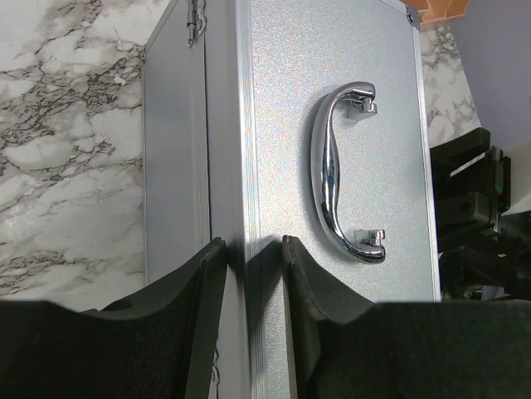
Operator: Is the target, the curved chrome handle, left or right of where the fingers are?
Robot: right
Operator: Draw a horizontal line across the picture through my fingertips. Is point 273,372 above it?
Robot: no
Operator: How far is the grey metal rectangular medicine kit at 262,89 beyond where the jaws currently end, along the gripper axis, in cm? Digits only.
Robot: 5.3
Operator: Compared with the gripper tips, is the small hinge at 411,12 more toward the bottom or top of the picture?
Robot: top
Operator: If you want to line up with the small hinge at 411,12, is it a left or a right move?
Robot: right
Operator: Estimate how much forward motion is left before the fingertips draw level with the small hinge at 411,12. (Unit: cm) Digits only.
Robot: 16.5
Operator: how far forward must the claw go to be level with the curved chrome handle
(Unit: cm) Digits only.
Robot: 0.7
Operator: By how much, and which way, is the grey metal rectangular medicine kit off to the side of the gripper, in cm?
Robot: right 0.5
